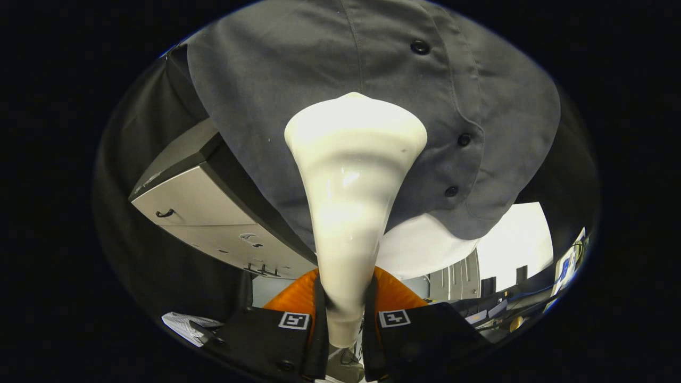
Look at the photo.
Q1. Which sits in front relative to the camera, the grey cabinet at (x=207, y=212) or the dark grey shirt at (x=298, y=90)? Return JSON.
A1. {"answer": "dark grey shirt"}

Q2. Between the square marker at (x=294, y=320) and the cream-white garment steamer at (x=354, y=181), what's closest to the camera? Return JSON.
A2. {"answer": "square marker"}

Q3. How far from the camera would you say the spot at (x=300, y=71) is? In cm, please. Return JSON.
A3. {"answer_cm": 9.5}

Q4. what depth is the spot at (x=396, y=312) at
In cm, please. Return JSON.
A4. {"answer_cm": 6.6}

Q5. what is distance of the spot at (x=372, y=302) to the camera
In cm, please. Return JSON.
A5. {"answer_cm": 8.3}

Q6. In the actual world, the grey cabinet at (x=207, y=212) is how far from the dark grey shirt at (x=298, y=90)? In cm, please. Return JSON.
A6. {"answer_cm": 27.4}

Q7. If I'm looking through this camera, how far away is the spot at (x=255, y=93)? In cm, please. Return JSON.
A7. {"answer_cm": 10.3}

